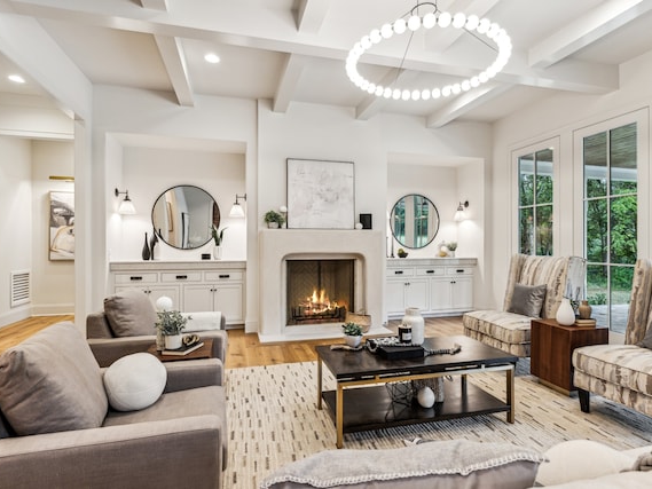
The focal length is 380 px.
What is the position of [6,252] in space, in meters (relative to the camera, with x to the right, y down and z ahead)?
(-4.32, 0.11, 5.22)

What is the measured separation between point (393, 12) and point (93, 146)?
371 centimetres

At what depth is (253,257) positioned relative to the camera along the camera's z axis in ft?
16.7

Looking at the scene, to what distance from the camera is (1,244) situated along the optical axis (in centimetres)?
513

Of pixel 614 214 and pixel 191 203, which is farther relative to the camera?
pixel 191 203

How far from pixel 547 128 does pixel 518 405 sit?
12.2 ft

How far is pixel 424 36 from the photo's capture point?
334 cm

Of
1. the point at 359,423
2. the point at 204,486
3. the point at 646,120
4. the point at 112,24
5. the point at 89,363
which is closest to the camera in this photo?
the point at 204,486

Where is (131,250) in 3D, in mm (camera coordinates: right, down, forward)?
(-2733, 80, 5398)

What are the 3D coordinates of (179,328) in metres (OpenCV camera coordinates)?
(-0.93, 0.53, 2.43)

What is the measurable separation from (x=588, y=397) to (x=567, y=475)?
2422 millimetres

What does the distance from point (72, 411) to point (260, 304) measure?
345 cm

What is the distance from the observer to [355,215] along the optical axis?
5.30 m

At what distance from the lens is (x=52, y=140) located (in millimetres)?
5350

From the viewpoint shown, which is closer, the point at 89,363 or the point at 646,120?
the point at 89,363

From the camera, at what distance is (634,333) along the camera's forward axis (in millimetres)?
2913

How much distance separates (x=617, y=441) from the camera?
7.41 feet

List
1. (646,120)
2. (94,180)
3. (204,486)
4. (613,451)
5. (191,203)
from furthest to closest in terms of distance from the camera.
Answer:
(191,203)
(94,180)
(646,120)
(204,486)
(613,451)

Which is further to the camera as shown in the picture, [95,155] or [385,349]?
[95,155]

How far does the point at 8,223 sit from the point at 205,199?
2615 mm

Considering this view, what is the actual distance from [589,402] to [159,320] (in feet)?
9.94

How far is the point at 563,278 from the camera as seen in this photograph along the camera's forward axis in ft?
12.2

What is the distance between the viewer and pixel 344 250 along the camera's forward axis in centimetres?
498
